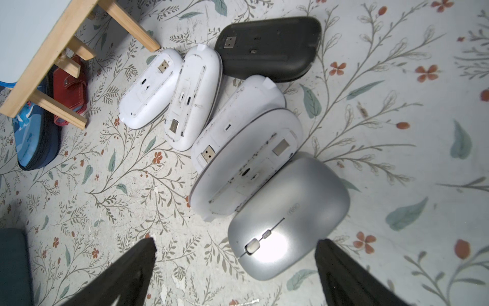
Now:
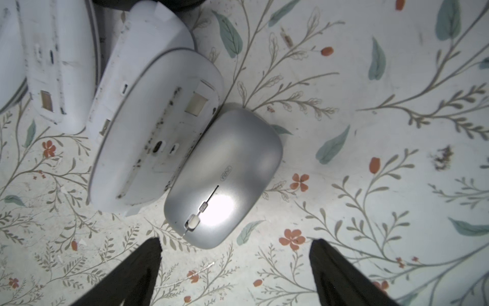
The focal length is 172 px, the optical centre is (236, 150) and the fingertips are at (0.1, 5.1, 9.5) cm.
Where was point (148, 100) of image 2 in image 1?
[253, 137]
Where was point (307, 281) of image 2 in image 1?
out of view
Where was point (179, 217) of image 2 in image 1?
[241, 237]
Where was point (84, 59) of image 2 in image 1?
[206, 104]
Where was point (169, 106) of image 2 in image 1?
[265, 144]
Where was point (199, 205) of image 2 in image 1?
[263, 231]
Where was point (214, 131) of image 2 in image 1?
[288, 171]
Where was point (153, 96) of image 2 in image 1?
[257, 136]
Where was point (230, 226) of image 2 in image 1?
[282, 265]
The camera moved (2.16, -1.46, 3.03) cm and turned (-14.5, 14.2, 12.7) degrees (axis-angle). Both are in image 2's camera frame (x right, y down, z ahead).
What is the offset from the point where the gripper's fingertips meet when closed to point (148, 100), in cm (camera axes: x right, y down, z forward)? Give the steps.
In image 1: (253, 137)
Lens distortion: small
With the camera's turn undone = (253, 137) rotated by (14.5, -14.2, -12.7) degrees = (201, 92)
Parallax in x = 201 - 148 = 53 px
Pixels from centre = 201 - 236 = -35 px
Depth = (focal length * move right - pixels from centre * move ahead) / parallax = (172 * 2.16 - (-35) * 3.03) / 53 = (371.52 - (-106.05)) / 53 = 477.57 / 53 = 9.0 cm
Right of the camera ≈ -4.6 cm
Down from the camera ≈ -2.4 cm
From the fingertips = (right, down, depth) - fingertips = (-4.6, -2.4, 9.0) - (0.1, 5.1, 9.5) = (-4.7, -7.5, -0.5) cm
Would closing now pinch that exact spot? no
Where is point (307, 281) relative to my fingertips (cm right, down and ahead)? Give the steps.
In image 1: out of view, so can't triangulate
Depth by eye ≈ 14.8 cm
Right of the camera ≈ 6.1 cm
Down from the camera ≈ 10.6 cm
From the fingertips = (right, down, depth) - fingertips = (6.1, 10.6, 14.8) - (0.1, 5.1, 9.5) = (6.0, 5.5, 5.3) cm
Would closing now pinch that exact spot? no
